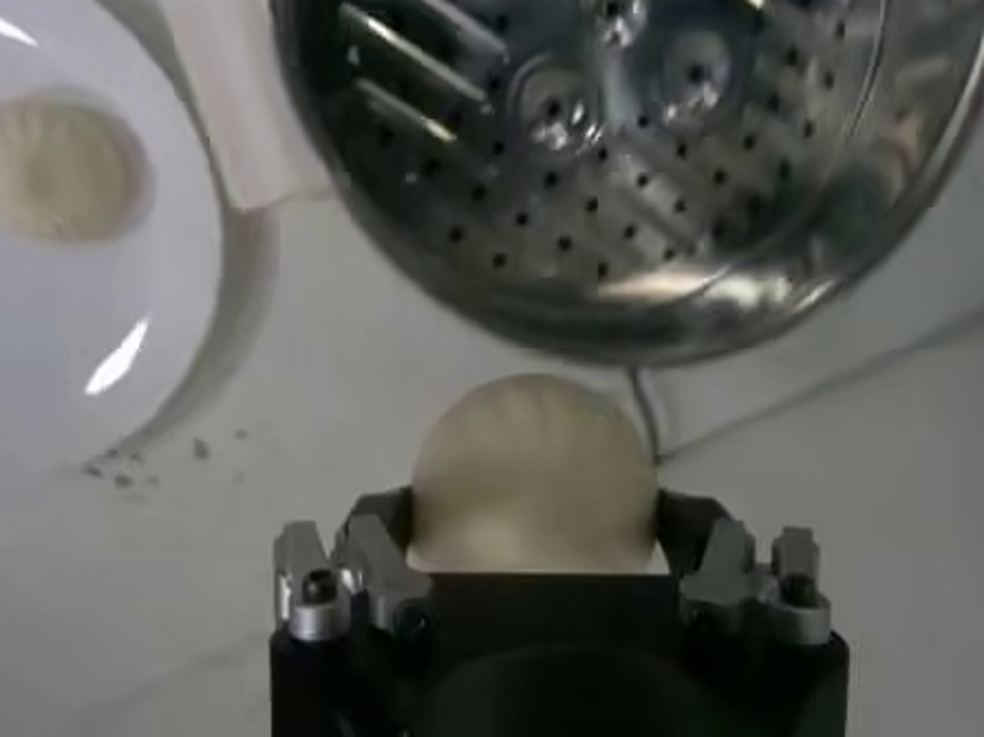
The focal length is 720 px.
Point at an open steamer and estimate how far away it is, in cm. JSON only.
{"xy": [671, 126], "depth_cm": 34.0}
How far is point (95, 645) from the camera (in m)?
0.513
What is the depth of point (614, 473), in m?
0.230
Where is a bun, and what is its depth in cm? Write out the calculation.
Location: (530, 473)
Edge pixels: (413, 473), (656, 473)
Apparent size = 656 − 413 = 243 px
True size ≈ 7.9 cm
Distance = focal length × true size ÷ apparent size = 720 × 7.9 ÷ 243 = 23.4 cm
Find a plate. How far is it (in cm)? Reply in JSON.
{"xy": [29, 369], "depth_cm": 45.1}
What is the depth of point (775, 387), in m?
0.582
